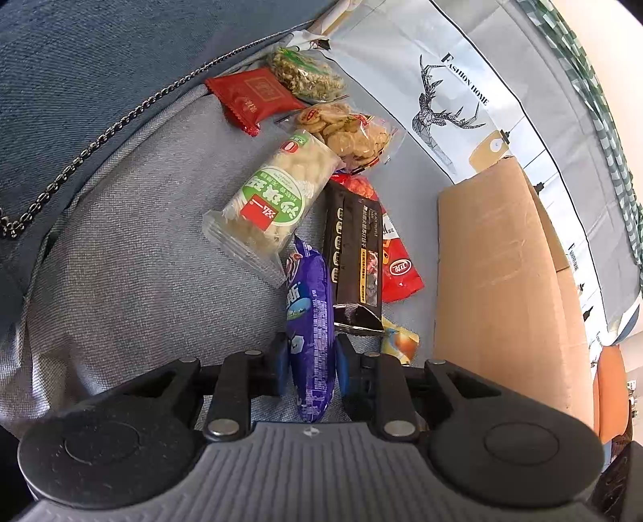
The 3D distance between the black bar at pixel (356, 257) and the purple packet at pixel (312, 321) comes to 3.2 in.
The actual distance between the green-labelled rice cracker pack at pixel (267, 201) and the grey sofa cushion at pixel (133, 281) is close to 3.5 in.
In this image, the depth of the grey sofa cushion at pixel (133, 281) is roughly 5.1 in.
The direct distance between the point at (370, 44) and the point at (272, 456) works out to 23.1 in.
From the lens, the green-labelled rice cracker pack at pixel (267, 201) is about 6.7 in away.
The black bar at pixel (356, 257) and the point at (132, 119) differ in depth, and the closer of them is the point at (132, 119).
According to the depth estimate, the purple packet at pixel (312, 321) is 5.4 in from the camera.
